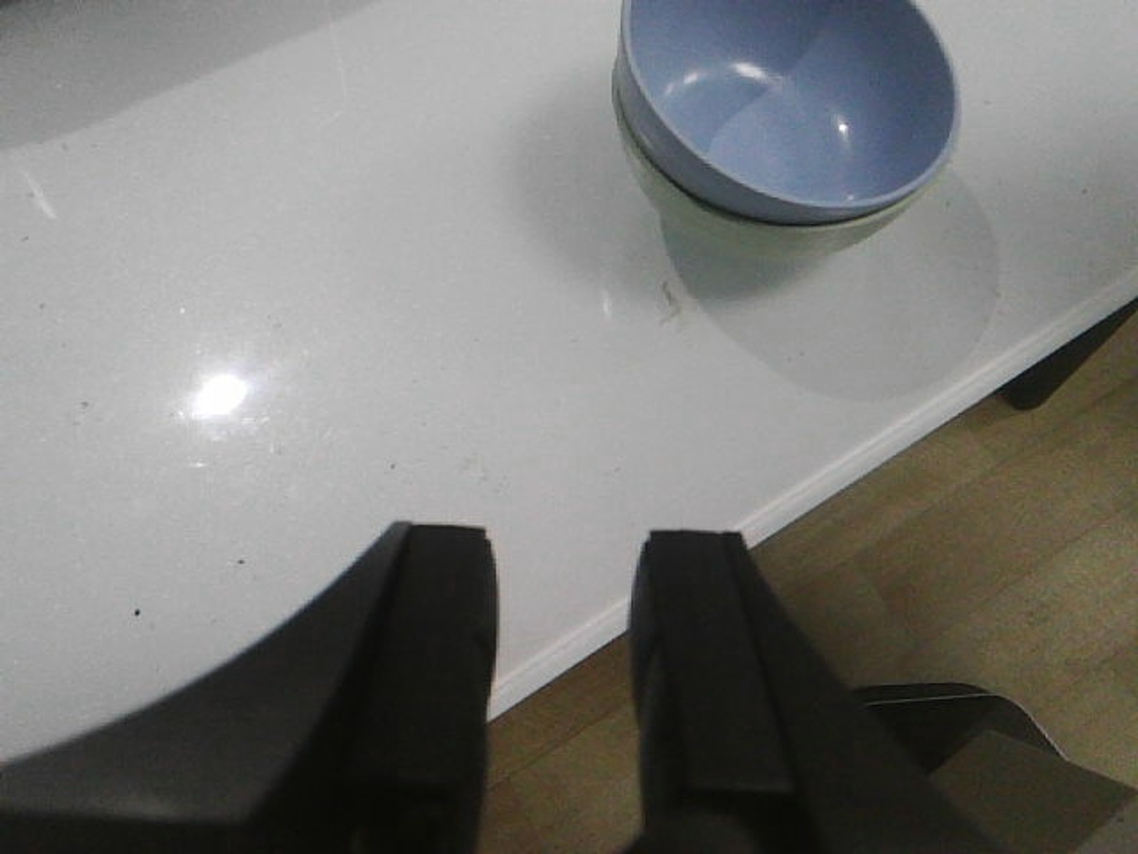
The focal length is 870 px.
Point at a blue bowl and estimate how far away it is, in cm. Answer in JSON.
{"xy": [788, 111], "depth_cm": 38.0}
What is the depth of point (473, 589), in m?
0.10
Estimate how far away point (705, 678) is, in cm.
8.4
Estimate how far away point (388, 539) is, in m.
0.11
